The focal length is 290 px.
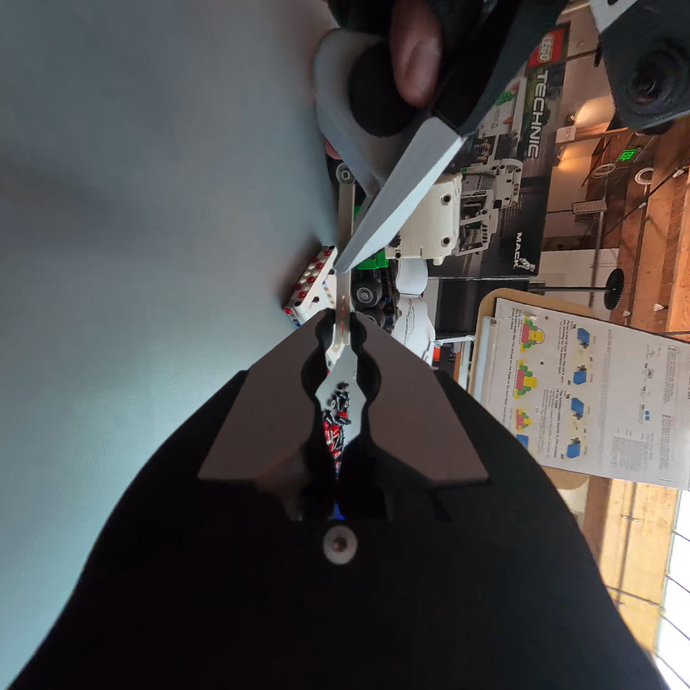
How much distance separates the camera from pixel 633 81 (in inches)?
5.08

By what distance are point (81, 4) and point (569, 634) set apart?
20.7 cm

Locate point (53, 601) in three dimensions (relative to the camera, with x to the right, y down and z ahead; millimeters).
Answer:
(-110, 96, 109)

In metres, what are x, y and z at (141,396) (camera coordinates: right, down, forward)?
(-0.091, 0.023, 0.130)

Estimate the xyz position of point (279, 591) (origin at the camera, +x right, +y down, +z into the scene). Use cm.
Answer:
(-1.0, 3.8, 4.4)

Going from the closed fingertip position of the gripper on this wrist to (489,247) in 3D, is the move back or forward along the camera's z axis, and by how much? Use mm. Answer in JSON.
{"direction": "forward", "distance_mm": 331}

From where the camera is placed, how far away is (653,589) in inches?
194.86

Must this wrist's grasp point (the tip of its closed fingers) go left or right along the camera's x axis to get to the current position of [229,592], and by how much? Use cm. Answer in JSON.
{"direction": "left", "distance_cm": 1.7}

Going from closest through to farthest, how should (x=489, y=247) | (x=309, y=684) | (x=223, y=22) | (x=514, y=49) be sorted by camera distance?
(x=309, y=684) < (x=514, y=49) < (x=223, y=22) < (x=489, y=247)

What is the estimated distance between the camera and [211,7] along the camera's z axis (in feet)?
0.459

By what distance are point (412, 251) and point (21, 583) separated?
28.1 cm

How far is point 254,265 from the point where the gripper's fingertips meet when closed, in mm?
72

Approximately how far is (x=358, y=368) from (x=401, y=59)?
102 mm

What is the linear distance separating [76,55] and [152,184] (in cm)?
4.1

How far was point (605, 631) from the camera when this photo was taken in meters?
0.043

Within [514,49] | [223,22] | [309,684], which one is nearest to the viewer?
[309,684]

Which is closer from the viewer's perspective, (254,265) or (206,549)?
(206,549)

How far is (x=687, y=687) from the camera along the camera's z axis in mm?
4255

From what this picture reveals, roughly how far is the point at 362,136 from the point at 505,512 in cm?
12.6

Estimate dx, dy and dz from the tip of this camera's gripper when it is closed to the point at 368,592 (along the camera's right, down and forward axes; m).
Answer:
(0.004, 0.053, -0.108)

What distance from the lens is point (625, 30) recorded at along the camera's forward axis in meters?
0.122

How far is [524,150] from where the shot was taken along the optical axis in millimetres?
448

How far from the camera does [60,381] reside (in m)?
0.105

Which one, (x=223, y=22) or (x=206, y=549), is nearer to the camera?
(x=206, y=549)

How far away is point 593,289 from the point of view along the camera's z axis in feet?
9.536

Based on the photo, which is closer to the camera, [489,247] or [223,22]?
[223,22]

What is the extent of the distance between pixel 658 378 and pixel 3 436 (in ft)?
2.789
